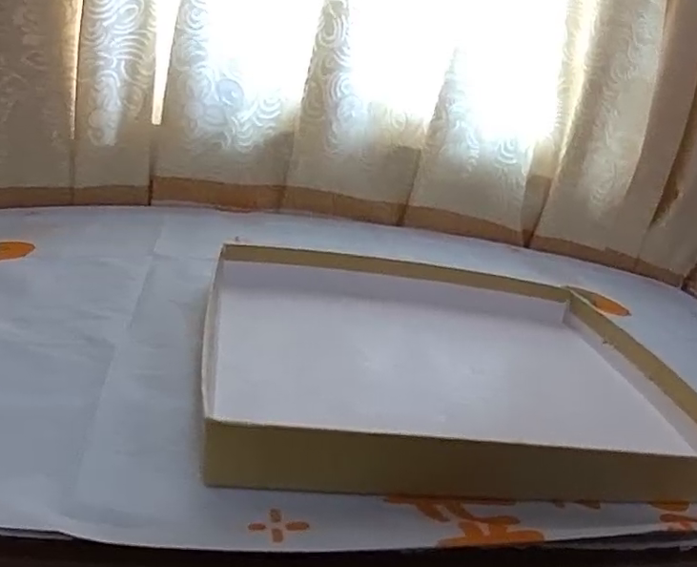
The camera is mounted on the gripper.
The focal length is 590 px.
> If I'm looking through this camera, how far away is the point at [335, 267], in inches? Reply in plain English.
The camera is separated from the point at [335, 267] by 17.7 inches.
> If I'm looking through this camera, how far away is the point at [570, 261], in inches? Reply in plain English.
The camera is separated from the point at [570, 261] by 30.8 inches.
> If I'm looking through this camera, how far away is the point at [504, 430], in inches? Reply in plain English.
The camera is separated from the point at [504, 430] by 11.6 inches.
